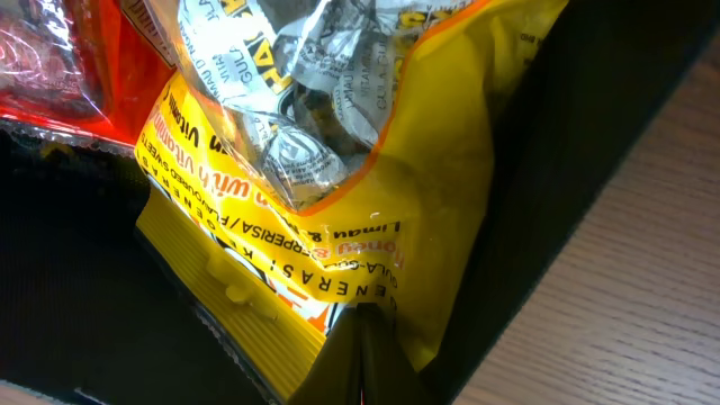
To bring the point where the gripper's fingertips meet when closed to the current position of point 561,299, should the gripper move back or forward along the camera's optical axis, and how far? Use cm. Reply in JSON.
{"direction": "forward", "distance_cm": 5.7}

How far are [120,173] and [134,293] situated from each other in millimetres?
49

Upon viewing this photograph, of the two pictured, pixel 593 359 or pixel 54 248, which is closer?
pixel 54 248

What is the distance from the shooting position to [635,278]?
0.146m

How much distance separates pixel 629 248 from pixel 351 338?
0.126 m

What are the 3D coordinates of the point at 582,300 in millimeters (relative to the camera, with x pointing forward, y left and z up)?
(151, -94, -42)

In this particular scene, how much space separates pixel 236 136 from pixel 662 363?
199mm

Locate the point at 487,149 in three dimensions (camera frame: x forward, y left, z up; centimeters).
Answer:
(7.6, -2.8, 1.1)

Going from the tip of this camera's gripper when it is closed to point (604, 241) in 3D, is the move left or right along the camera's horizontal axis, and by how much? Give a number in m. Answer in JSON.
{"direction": "right", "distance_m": 0.097}

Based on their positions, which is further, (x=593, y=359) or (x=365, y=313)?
(x=593, y=359)

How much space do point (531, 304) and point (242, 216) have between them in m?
0.128

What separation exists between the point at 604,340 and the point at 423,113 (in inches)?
5.93

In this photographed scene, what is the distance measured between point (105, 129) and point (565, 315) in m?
0.183

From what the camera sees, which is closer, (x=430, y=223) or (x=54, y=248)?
(x=430, y=223)

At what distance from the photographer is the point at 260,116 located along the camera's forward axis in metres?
0.072

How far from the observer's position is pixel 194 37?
70 mm

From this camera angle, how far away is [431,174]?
7.5 centimetres

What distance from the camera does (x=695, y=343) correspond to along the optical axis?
154 mm

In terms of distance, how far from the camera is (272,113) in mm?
71

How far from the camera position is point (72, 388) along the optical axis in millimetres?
91

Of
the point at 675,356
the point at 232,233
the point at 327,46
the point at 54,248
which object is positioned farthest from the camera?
the point at 675,356

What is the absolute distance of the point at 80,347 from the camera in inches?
3.95

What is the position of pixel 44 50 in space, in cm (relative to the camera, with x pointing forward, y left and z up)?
(8.7, 7.5, 3.6)

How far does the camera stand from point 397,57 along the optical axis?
0.068 meters

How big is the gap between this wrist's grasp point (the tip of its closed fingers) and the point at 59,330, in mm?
84

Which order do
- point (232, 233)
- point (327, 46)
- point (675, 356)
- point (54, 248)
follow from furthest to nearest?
point (675, 356), point (54, 248), point (232, 233), point (327, 46)

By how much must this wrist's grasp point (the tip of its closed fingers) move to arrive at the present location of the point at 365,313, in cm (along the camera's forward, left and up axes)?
(-1.0, -0.2, 0.8)
